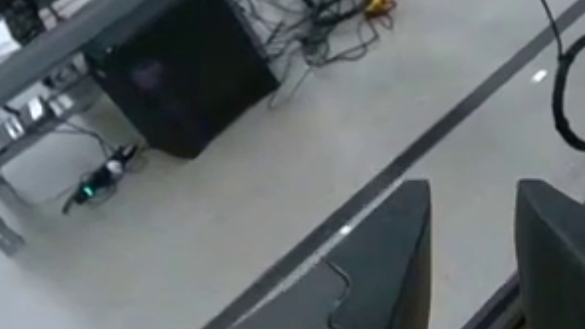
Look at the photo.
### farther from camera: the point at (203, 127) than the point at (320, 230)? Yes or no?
Yes.

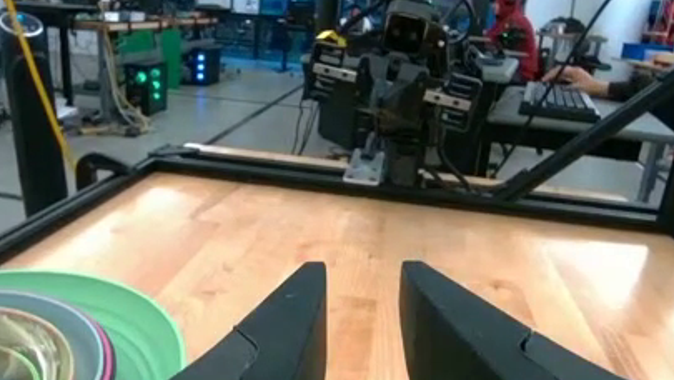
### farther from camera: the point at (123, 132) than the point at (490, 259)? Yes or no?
Yes.

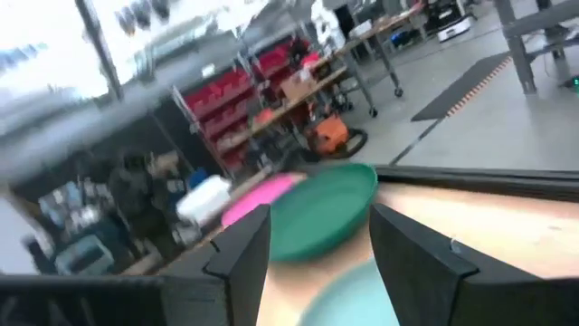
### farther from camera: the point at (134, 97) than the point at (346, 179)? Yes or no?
Yes.

